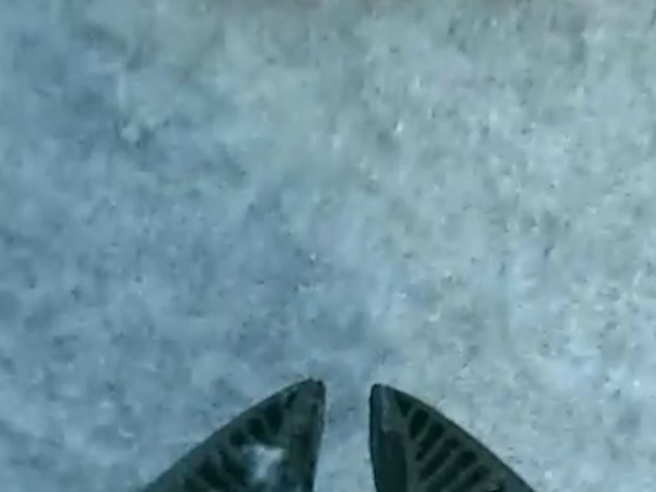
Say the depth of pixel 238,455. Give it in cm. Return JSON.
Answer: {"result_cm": 11}
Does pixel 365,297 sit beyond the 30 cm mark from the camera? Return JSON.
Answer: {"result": false}
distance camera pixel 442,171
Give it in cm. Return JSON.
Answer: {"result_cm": 14}
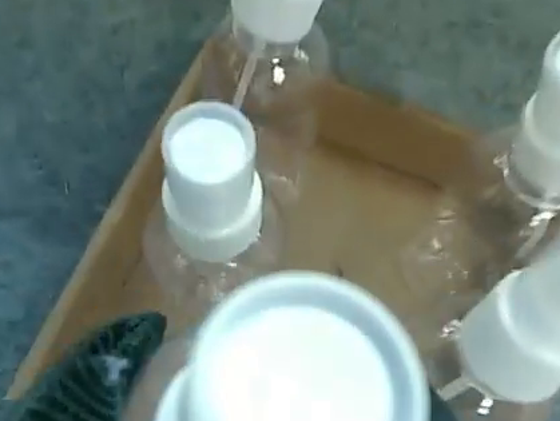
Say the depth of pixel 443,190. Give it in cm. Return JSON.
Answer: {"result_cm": 26}
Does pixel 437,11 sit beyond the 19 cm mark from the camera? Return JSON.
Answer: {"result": true}
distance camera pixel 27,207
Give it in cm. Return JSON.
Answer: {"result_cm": 25}
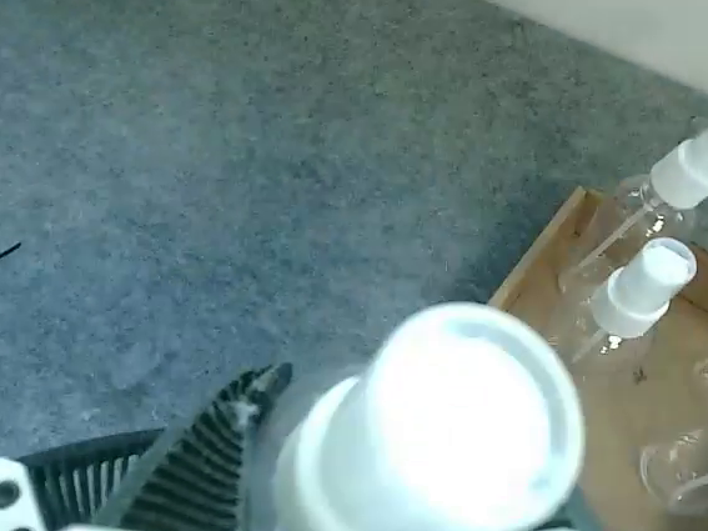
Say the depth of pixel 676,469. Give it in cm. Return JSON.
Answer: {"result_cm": 27}
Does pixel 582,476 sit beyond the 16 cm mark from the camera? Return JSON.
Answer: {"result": true}
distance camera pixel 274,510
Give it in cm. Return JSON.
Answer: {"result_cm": 9}
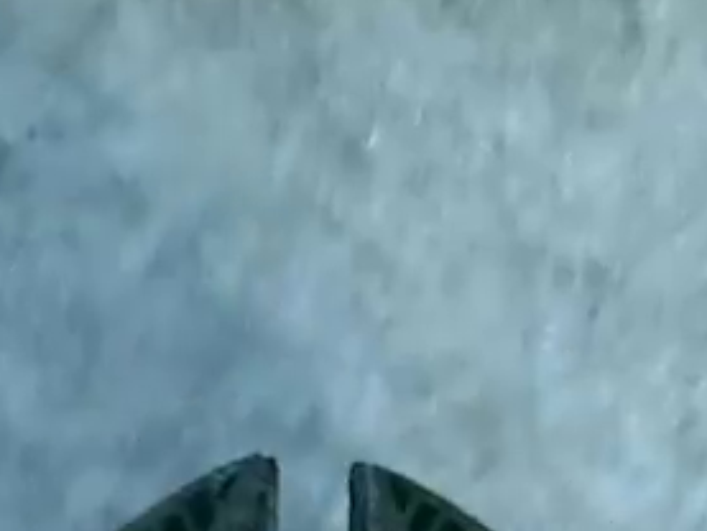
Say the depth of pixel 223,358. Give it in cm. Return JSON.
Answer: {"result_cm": 14}
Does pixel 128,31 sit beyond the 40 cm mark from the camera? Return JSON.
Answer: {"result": false}
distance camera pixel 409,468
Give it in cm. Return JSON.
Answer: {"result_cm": 14}
